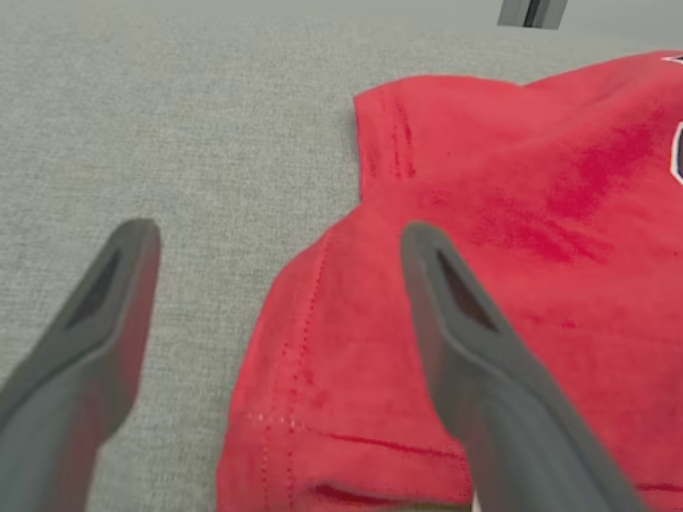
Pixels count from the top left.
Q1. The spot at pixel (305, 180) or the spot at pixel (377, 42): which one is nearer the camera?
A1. the spot at pixel (305, 180)

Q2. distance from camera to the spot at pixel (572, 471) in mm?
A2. 67 millimetres

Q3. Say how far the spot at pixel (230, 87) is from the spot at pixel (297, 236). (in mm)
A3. 110 millimetres

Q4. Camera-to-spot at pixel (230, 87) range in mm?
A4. 294 millimetres

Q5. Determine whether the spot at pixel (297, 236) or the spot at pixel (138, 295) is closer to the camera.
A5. the spot at pixel (138, 295)

